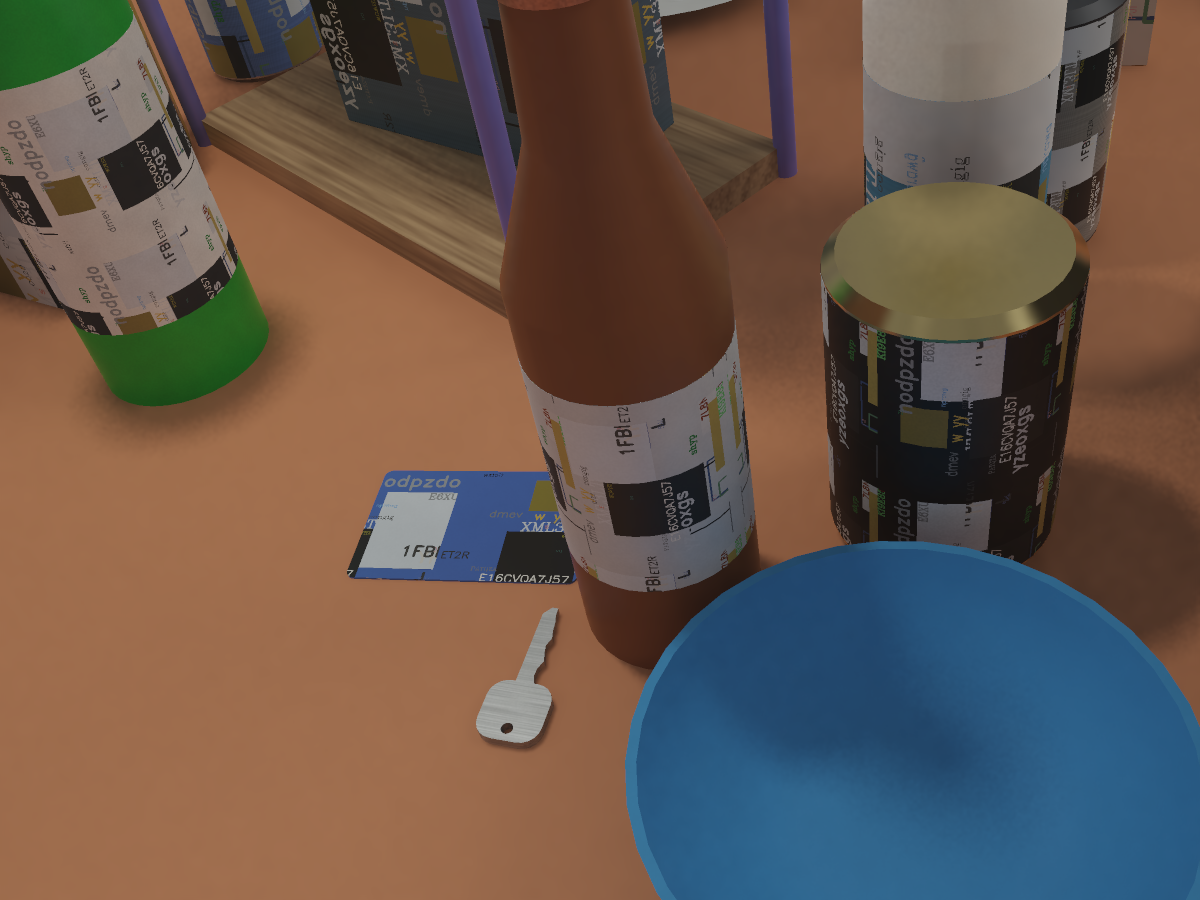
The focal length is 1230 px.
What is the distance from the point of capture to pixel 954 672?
1.192 feet

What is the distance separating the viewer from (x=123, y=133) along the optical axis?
46.0 cm

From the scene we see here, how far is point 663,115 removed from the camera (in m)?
0.60

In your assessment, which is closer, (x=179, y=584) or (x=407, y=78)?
(x=179, y=584)

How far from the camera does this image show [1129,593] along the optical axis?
0.39 metres

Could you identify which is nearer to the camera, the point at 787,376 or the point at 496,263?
the point at 787,376

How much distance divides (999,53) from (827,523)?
0.529 ft

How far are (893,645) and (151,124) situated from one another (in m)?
0.33

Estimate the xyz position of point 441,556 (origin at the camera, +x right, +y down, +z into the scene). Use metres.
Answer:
(-0.057, 0.038, 0.444)

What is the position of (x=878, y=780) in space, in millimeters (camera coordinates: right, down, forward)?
(79, 94, 350)

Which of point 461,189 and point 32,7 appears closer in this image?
point 32,7

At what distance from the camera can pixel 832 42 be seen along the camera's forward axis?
676 mm

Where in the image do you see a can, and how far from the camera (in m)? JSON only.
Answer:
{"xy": [951, 366], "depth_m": 0.332}

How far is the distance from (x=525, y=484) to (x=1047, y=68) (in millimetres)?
229

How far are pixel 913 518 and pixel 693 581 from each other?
72 mm

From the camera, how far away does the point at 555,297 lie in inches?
11.76

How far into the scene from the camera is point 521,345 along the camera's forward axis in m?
0.32

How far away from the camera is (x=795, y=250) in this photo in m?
0.54
